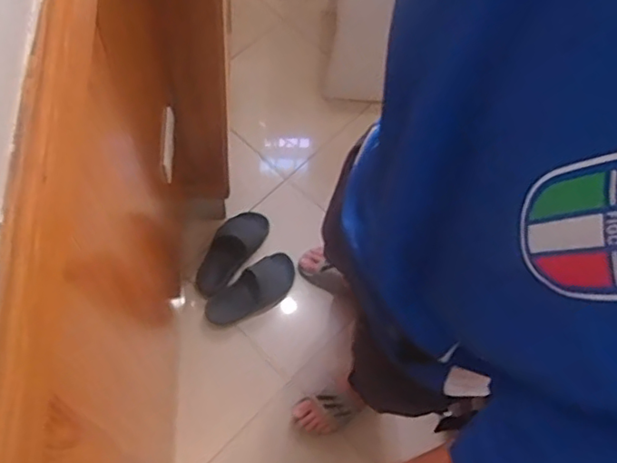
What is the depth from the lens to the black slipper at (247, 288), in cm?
146.8
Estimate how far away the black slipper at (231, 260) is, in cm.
146.0
